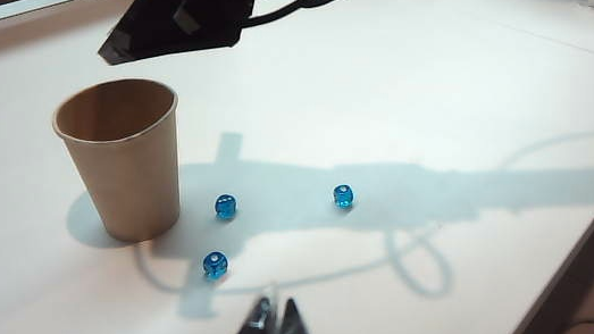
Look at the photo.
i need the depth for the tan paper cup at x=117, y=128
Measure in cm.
around 36.8 cm
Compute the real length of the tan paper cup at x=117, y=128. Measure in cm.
around 10.8 cm
